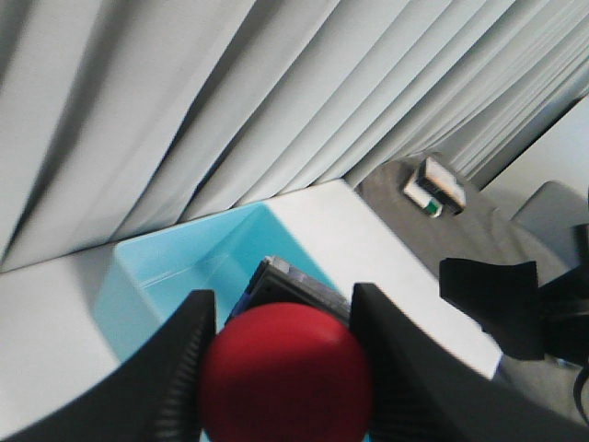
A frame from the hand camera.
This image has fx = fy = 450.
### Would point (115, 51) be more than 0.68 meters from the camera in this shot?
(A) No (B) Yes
A

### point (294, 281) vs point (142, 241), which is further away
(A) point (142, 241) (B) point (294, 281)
A

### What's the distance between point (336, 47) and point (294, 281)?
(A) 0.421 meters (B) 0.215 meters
A

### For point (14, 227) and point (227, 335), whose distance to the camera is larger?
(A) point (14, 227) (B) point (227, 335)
A

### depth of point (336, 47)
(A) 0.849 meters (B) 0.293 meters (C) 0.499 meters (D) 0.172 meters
C

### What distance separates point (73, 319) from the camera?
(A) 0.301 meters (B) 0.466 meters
B

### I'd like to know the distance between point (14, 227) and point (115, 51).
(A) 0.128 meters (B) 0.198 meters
B

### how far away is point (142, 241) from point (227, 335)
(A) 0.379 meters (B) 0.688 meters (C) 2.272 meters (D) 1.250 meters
A

